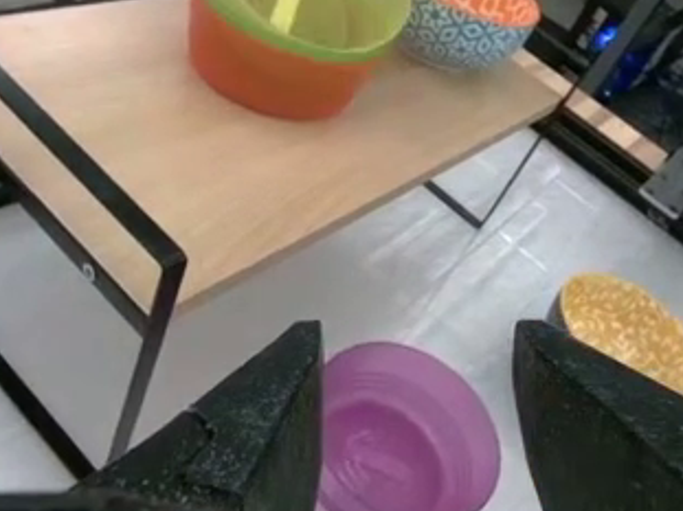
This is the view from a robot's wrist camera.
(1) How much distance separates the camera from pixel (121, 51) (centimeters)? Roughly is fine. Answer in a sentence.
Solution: In this image, the depth of pixel (121, 51) is roughly 38 cm.
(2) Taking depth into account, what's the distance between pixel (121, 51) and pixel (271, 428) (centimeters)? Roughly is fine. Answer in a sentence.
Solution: The vector from pixel (121, 51) to pixel (271, 428) has a length of 35 cm.
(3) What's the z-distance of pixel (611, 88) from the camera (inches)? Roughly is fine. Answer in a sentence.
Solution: The camera sees pixel (611, 88) at a depth of 98 in.
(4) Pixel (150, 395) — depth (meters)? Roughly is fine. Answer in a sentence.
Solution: In this image, the depth of pixel (150, 395) is roughly 0.42 m.
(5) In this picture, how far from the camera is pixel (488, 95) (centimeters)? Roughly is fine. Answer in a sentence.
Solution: The distance between the lens and pixel (488, 95) is 50 cm.
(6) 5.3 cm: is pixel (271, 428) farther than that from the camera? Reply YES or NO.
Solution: YES
